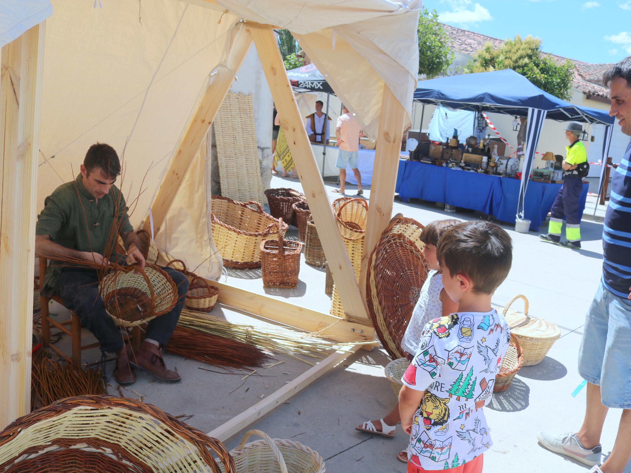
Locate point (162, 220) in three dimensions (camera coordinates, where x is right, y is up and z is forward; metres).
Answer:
(-1.26, 0.13, 4.09)

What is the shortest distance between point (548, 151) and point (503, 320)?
783 inches

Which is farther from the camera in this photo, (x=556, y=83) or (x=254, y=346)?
(x=556, y=83)

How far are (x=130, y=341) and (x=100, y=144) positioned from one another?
113cm

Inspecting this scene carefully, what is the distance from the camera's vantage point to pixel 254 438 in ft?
8.03

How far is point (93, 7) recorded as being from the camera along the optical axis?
2825 mm

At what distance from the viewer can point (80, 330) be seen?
282 centimetres

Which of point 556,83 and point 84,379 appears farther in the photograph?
point 556,83

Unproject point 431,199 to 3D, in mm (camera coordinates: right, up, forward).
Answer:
(2329, 734, 9876)

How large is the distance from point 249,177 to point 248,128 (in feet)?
2.13

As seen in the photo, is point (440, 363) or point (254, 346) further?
point (254, 346)

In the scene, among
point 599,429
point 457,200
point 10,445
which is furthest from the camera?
point 457,200

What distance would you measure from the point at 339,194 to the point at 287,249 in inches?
207

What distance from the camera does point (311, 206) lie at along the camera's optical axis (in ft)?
10.8

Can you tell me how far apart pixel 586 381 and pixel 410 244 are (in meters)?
1.22

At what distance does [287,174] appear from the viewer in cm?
1205

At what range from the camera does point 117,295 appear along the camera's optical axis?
3085 mm

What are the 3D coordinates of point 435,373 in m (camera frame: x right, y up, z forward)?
(0.35, -0.40, 1.45)

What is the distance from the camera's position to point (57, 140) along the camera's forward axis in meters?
3.26

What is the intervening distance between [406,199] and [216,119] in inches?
217

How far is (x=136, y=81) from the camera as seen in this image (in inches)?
134

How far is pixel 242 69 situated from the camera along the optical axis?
6.71m

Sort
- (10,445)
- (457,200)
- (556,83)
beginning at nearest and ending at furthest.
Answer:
(10,445), (457,200), (556,83)
